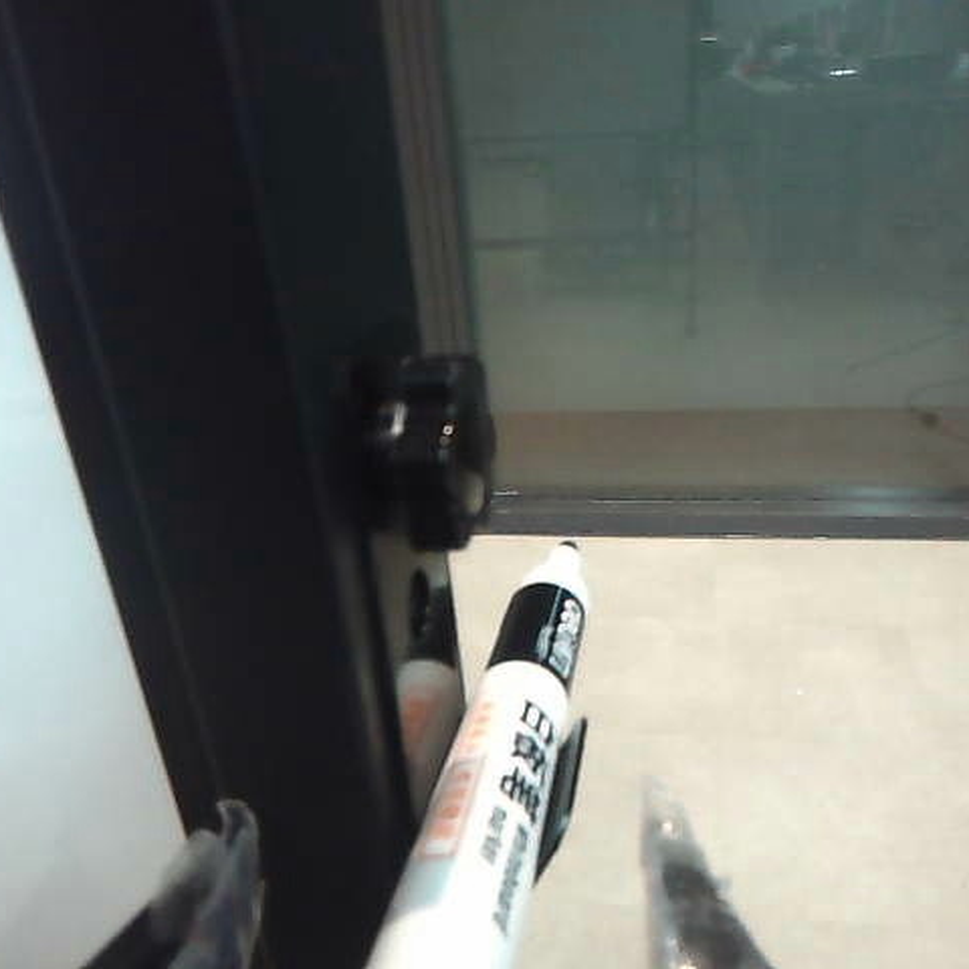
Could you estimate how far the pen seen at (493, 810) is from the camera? 11.3 cm
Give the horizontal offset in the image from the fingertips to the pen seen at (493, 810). right: 0.4 cm
